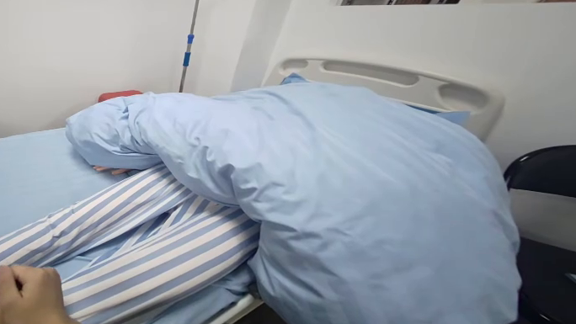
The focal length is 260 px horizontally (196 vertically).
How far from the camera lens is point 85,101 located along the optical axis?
44.09 inches

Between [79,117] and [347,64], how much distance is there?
1.35 metres

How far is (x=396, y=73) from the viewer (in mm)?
1431

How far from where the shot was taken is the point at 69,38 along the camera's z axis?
875 millimetres

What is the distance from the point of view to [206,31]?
4.276 feet

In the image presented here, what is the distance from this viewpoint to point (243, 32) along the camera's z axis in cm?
134.9

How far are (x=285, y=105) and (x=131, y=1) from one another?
1.10 meters

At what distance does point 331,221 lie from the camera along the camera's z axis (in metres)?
0.46

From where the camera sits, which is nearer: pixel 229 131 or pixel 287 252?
pixel 287 252

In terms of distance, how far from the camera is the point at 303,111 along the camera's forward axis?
0.67m

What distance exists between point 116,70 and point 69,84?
0.919 feet

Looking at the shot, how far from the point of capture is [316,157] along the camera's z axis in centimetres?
51.5

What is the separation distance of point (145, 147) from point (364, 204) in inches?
17.78

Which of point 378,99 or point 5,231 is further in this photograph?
point 378,99

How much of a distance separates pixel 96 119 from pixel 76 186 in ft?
0.91

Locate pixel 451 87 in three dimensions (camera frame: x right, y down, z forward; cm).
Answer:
(58.5, -41.3, 145.7)

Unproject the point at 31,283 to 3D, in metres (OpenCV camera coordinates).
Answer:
(-0.276, 0.203, 0.245)

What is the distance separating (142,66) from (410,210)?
1379mm

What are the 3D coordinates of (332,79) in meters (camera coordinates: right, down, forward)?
(0.212, -0.527, 1.489)

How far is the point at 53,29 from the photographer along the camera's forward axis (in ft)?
2.59

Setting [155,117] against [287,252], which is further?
[155,117]
